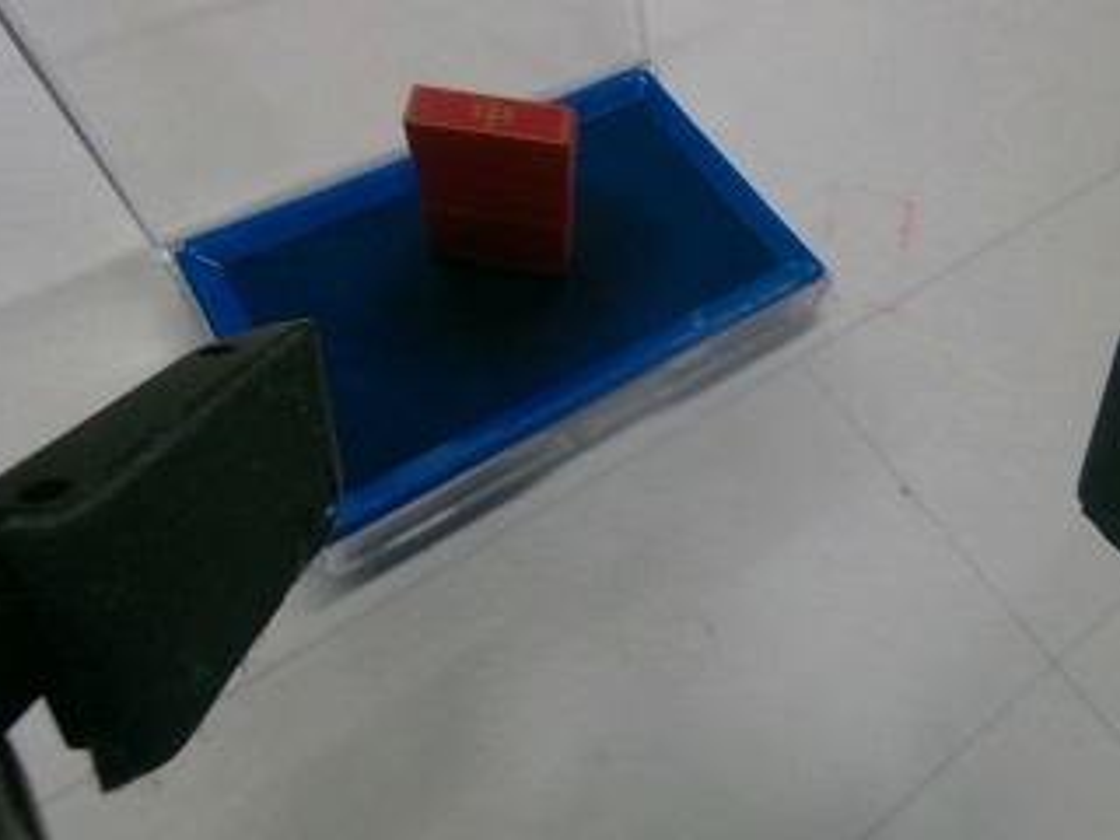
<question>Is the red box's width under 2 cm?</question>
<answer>Nope</answer>
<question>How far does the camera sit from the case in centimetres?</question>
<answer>The case sits about 17.5 cm away.</answer>
